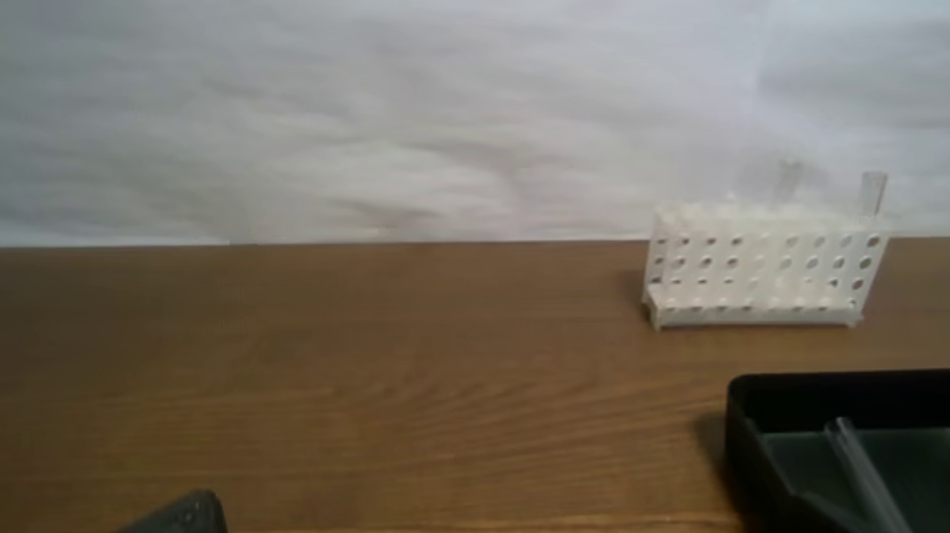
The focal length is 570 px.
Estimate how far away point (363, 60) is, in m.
0.542
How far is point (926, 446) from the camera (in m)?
0.358
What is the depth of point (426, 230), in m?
0.636
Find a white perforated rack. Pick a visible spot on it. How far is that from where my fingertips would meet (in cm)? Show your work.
Where the fingertips would meet: at (500, 526), depth ≈ 9.7 cm
White perforated rack: at (773, 263), depth ≈ 45.7 cm
Forward = object depth - fingertip depth = 45.7 - 9.7 = 36.0 cm
Right of the fingertips ≈ 22.1 cm
Down from the fingertips ≈ -7.9 cm
Straight-line distance = √(forward² + right² + down²) = √(36.0² + 22.1² + (-7.9)²) = 43.0 cm
